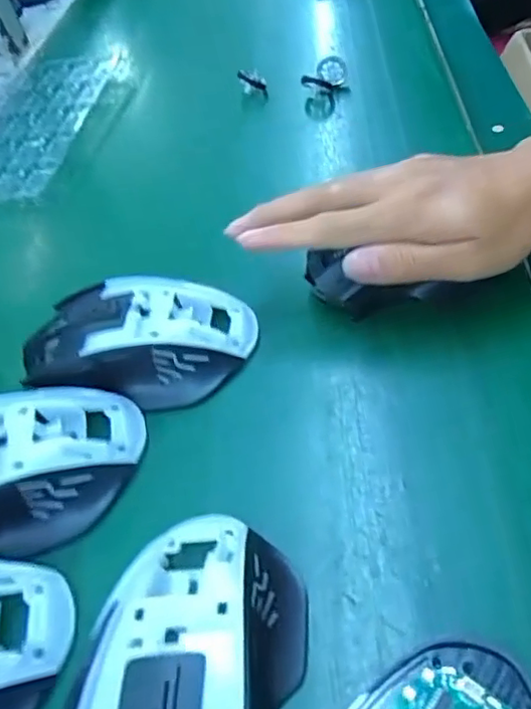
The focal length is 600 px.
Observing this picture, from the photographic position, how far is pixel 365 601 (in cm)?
23.8

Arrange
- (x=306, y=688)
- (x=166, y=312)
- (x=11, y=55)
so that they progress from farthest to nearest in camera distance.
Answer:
(x=11, y=55), (x=166, y=312), (x=306, y=688)

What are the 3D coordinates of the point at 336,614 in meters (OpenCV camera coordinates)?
(0.030, 0.097, 0.238)

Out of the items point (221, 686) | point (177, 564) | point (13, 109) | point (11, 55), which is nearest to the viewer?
point (221, 686)

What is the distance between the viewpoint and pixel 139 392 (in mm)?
315

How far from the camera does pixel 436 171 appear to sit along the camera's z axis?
0.291 meters

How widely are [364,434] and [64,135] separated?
1.215ft

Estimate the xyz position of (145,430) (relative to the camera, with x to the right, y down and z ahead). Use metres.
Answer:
(-0.053, 0.034, 0.306)

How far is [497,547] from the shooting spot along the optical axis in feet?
0.781

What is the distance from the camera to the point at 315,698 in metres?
0.223

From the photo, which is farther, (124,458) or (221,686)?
(124,458)

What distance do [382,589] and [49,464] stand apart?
147mm

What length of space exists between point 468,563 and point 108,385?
18.7 centimetres

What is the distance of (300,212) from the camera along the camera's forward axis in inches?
12.22

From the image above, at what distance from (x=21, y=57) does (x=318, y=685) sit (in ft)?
2.081

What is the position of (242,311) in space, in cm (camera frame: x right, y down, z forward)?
(-0.9, -2.6, 33.8)

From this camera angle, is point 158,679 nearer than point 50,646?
Yes

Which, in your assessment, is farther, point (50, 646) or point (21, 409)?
point (21, 409)

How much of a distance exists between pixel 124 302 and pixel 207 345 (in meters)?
0.052

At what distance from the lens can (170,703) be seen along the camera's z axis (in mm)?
203

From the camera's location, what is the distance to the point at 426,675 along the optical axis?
21.1cm

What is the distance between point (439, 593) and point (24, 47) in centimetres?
65.8

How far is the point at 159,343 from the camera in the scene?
30.6 centimetres
